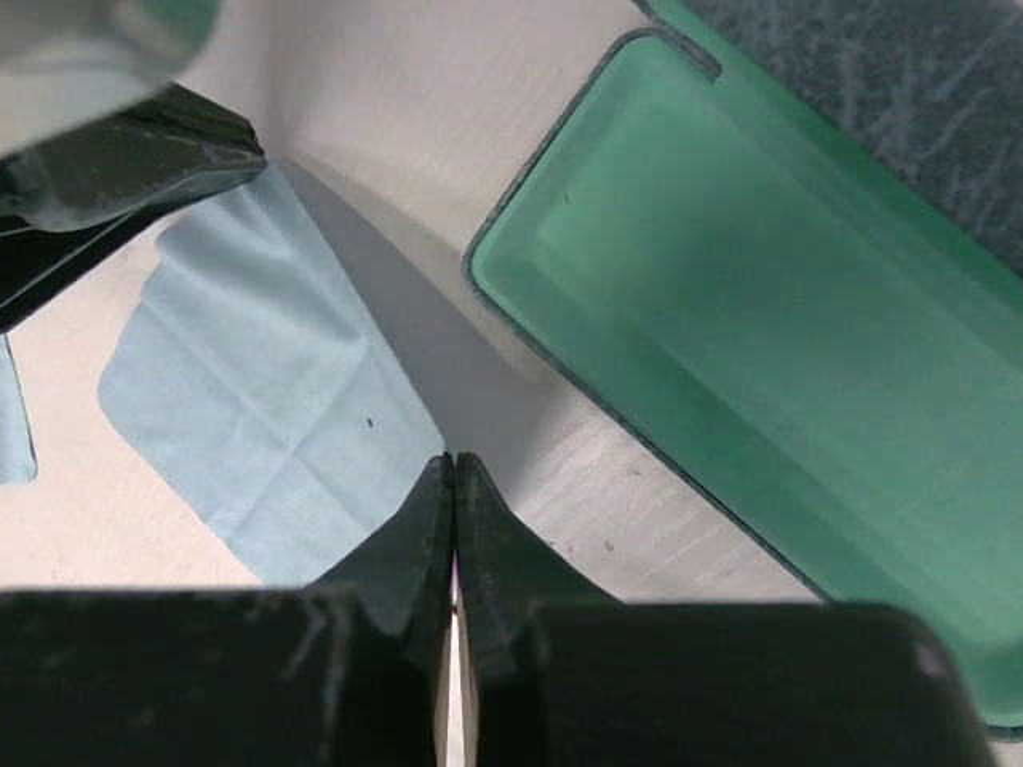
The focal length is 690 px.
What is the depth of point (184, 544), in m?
0.25
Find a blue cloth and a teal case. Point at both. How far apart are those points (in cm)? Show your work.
Blue cloth: pixel (254, 392), depth ≈ 21.8 cm
Teal case: pixel (867, 390), depth ≈ 14.9 cm
Offset across the image ≈ 15.4 cm
Depth offset = 21.8 - 14.9 = 6.9 cm
Straight-line distance = sqrt(offset across the image^2 + depth offset^2) = sqrt(15.4^2 + 6.9^2) = 16.9 cm
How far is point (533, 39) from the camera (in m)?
0.16
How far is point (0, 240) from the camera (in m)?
0.13
